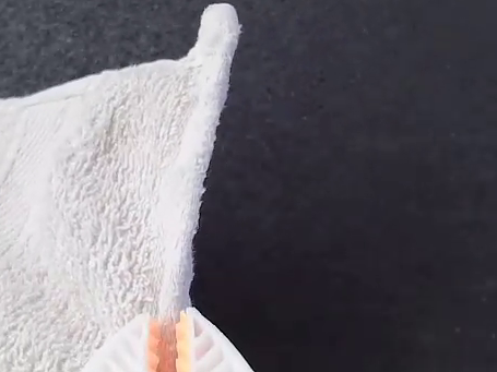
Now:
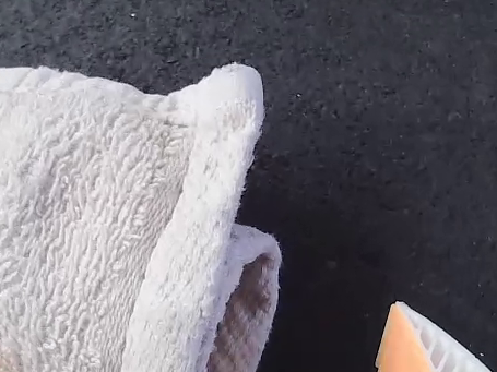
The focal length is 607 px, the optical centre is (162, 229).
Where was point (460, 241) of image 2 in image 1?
out of view
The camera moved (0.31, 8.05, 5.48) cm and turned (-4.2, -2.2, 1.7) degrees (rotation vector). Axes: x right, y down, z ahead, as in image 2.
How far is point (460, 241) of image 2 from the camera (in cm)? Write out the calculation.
Same point in image 1: out of view, so can't triangulate
Depth ≈ 11.9 cm
